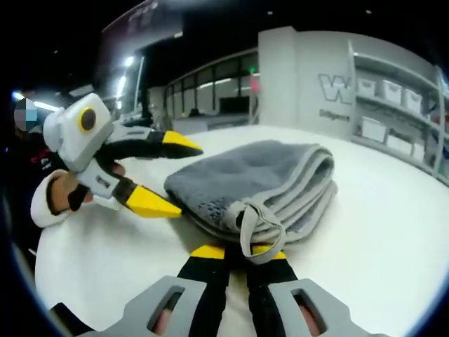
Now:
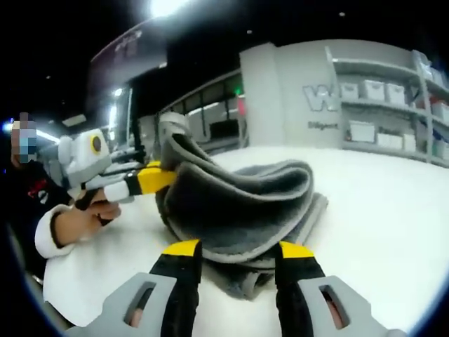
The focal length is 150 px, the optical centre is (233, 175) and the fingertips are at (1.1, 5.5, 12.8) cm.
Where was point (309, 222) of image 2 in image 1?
[322, 205]
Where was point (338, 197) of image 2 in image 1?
[346, 187]
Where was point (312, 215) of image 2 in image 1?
[325, 198]
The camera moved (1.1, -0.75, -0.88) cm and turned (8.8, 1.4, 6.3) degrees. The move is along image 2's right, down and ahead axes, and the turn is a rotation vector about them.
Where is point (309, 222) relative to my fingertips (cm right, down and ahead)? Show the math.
In image 1: (322, 205)
Lens distortion: too large to triangulate
Depth ~ 15.0 cm
Right of the camera ~ 8.7 cm
Down from the camera ~ 5.5 cm
Offset = (right, down, depth) - fingertips = (8.7, 5.5, 15.0) - (1.1, 5.5, 12.8) = (7.6, 0.0, 2.2) cm
Would closing now pinch that exact spot? no
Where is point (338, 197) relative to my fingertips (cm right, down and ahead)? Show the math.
In image 1: (346, 187)
Lens distortion: too large to triangulate
Depth ~ 23.4 cm
Right of the camera ~ 20.2 cm
Down from the camera ~ 4.3 cm
Offset = (right, down, depth) - fingertips = (20.2, 4.3, 23.4) - (1.1, 5.5, 12.8) = (19.1, -1.2, 10.6) cm
Would closing now pinch that exact spot? no
